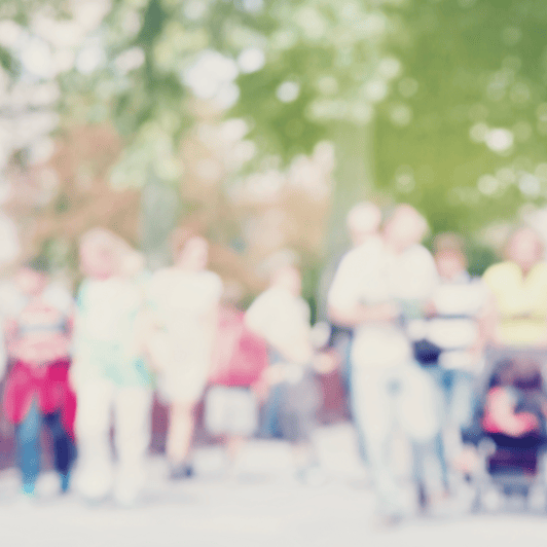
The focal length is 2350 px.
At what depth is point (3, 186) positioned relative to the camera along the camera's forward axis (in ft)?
205

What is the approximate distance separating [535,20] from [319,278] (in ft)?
23.0

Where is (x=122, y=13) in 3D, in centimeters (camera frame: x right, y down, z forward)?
(-189, -326, 2952)

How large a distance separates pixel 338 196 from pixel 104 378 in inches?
830

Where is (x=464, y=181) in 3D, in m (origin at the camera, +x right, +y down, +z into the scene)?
(3.51, -1.69, 43.11)

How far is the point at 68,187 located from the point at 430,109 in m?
36.6

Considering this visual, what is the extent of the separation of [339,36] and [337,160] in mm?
8293

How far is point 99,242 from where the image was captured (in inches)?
639

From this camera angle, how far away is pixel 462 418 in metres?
16.6

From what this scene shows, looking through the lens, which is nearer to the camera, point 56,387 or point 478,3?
point 56,387

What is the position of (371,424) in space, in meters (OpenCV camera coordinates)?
(0.60, 0.92, 14.26)

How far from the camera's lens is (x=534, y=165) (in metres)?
42.3

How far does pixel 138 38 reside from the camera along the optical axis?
29.5 metres

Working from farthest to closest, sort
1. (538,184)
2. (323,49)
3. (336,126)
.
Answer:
1. (538,184)
2. (336,126)
3. (323,49)

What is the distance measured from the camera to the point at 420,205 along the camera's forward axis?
44.5 m

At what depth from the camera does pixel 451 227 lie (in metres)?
44.2

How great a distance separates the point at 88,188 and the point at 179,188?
135 ft

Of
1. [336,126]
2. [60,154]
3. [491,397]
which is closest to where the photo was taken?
[491,397]

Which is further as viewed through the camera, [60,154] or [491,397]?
[60,154]

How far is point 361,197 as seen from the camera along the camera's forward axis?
36778 millimetres

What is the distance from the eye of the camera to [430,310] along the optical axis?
54.2 ft

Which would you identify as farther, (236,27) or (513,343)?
(236,27)

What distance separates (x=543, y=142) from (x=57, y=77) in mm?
11730
